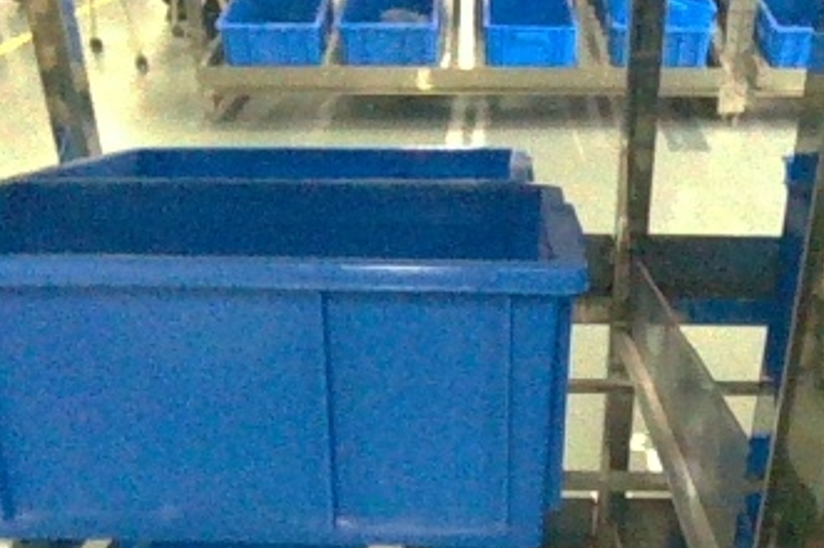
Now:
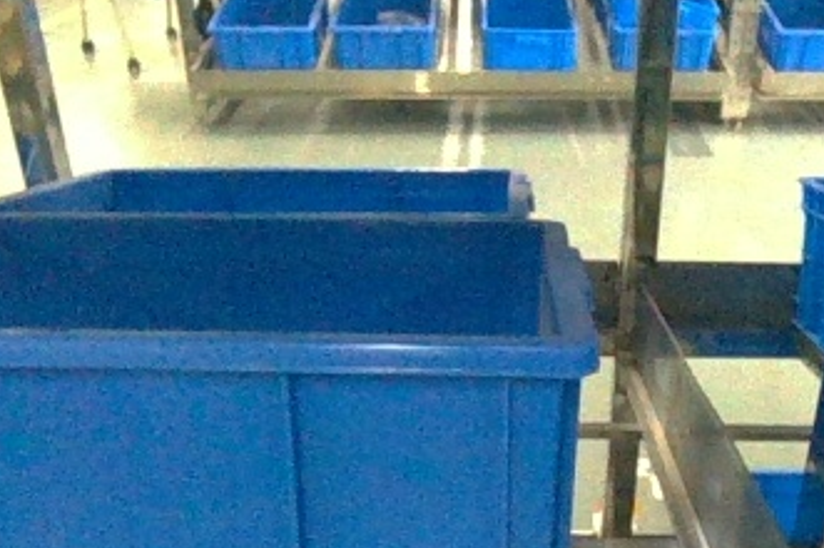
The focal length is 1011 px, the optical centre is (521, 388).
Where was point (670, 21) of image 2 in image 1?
[661, 9]
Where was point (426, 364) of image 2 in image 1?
[440, 283]
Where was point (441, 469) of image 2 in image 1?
[452, 377]
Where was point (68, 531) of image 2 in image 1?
[129, 434]
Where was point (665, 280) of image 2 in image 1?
[657, 252]
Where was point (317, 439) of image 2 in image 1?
[346, 351]
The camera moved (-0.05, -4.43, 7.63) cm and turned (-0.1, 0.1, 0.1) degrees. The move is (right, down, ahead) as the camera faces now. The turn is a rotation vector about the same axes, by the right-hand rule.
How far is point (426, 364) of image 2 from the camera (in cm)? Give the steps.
Match in image 1: (440, 283)
Lens distortion: small
With the camera's turn undone = (440, 283) rotated by (0.1, -0.1, -0.1) degrees = (438, 281)
Parallax in y = 281 − 364 = -83 px
Pixels from centre = 281 − 388 = -107 px
Depth = (focal length × move down − pixels from centre × move ahead) ÷ parallax = (1011 × (-4.43) − (-107) × 7.63) ÷ (-83) = (-4478.73 − (-816.41)) ÷ (-83) = -3662.32 ÷ (-83) = 44.1 cm
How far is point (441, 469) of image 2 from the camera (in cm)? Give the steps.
Match in image 1: (452, 377)
Lens distortion: small
With the camera's turn undone = (452, 377) rotated by (0.1, -0.1, -0.1) degrees = (450, 375)
Parallax in y = 375 − 469 = -94 px
Pixels from centre = 375 − 388 = -13 px
Depth = (focal length × move down − pixels from centre × move ahead) ÷ parallax = (1011 × (-4.43) − (-13) × 7.63) ÷ (-94) = (-4478.73 − (-99.19)) ÷ (-94) = -4379.54 ÷ (-94) = 46.6 cm
